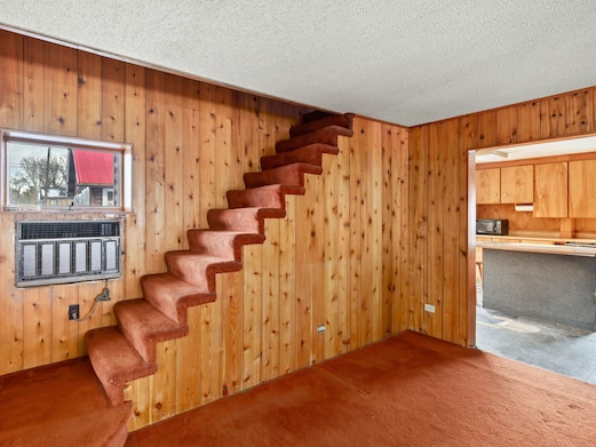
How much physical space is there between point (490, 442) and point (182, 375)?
6.64 feet

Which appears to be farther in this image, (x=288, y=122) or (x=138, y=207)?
(x=288, y=122)

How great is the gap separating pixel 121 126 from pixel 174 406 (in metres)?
2.19

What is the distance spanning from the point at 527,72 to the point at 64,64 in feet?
11.1

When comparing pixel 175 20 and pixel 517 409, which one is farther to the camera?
pixel 517 409

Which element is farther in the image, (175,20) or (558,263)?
(558,263)

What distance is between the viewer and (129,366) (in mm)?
2010

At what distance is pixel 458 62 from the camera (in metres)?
2.20

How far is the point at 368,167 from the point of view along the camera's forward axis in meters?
3.62

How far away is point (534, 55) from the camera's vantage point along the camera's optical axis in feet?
7.02

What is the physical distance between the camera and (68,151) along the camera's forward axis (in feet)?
8.11

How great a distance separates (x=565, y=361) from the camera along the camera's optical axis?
130 inches

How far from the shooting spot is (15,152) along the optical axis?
2265 mm

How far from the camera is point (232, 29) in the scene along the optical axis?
175 cm

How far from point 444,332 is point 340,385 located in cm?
159

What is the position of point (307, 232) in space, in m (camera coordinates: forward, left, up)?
(3.08, -0.08, -0.09)

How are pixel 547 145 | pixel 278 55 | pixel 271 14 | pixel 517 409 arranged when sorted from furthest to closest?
pixel 547 145, pixel 517 409, pixel 278 55, pixel 271 14

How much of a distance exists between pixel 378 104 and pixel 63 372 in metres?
3.30

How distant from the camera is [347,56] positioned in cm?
209

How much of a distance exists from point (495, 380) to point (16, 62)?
446cm

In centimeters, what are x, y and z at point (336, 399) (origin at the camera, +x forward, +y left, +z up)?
(256, -29, -135)

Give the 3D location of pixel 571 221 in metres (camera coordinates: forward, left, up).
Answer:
(6.56, -5.17, 0.04)

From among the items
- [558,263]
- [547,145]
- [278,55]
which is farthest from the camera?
[547,145]
